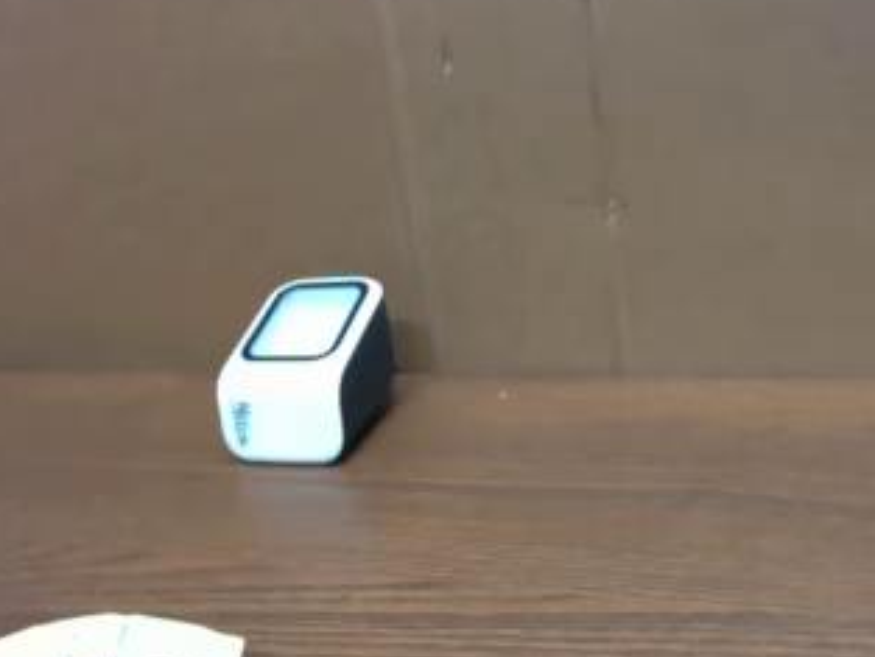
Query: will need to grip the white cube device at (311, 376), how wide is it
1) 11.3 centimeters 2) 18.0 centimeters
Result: 1
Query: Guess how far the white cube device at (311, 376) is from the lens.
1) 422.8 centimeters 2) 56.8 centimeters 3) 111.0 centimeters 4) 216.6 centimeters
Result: 2
